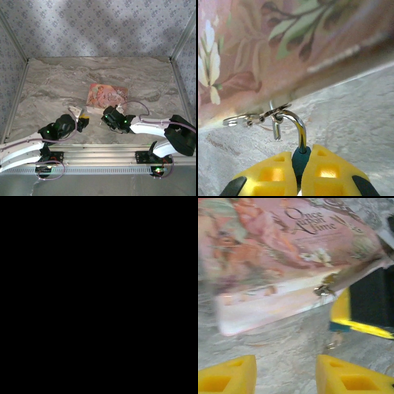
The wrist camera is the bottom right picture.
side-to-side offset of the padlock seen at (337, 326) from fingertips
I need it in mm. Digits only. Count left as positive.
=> -55
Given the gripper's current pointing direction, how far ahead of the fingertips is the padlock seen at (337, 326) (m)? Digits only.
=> 0.087
